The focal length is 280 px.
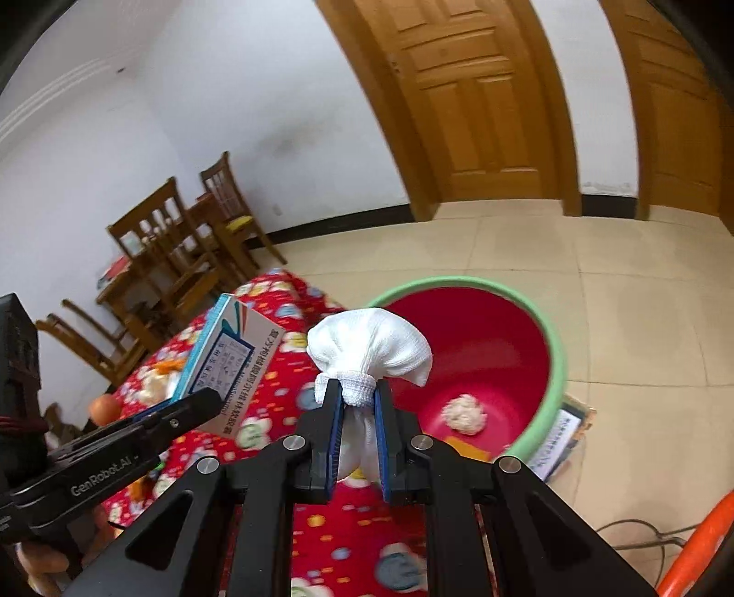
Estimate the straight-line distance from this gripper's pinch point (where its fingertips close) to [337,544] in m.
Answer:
0.108

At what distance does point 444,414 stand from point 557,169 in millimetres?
1513

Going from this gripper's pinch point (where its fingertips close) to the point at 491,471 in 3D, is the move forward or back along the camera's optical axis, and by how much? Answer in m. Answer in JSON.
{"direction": "back", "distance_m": 0.063}

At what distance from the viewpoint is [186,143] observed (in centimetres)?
188.1

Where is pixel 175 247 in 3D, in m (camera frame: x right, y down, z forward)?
(-0.879, -0.316, 1.115)

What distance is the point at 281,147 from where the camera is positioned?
162.6cm

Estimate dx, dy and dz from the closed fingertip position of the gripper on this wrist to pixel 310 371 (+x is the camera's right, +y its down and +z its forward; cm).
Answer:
(-4.9, 1.8, 13.6)

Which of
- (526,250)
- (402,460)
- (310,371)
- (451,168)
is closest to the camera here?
(402,460)

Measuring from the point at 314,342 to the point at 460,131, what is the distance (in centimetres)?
165.6

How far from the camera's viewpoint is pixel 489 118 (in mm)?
1137

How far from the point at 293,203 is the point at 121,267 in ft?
4.279

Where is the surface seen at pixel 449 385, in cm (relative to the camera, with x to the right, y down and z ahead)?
(14.2, 11.4, 43.0)

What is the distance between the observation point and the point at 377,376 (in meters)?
0.123

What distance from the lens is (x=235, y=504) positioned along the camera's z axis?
6.2 centimetres

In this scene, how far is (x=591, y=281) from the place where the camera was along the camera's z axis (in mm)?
806

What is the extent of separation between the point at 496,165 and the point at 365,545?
5.698 ft

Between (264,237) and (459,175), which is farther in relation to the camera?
(264,237)

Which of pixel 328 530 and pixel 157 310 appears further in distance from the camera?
pixel 157 310

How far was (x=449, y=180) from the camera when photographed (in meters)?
1.546

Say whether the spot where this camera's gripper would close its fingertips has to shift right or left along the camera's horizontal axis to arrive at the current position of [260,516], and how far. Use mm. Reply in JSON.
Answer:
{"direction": "left", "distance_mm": 24}

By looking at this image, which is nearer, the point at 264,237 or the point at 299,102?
the point at 299,102

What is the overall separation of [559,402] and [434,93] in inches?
64.85

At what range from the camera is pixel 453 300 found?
0.326 m

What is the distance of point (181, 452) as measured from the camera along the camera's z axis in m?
0.247

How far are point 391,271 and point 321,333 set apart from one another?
4.161 ft

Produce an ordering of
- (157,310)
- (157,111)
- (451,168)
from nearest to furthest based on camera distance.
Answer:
(157,310) < (451,168) < (157,111)

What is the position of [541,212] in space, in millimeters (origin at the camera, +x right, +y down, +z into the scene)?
(963, -544, 1221)
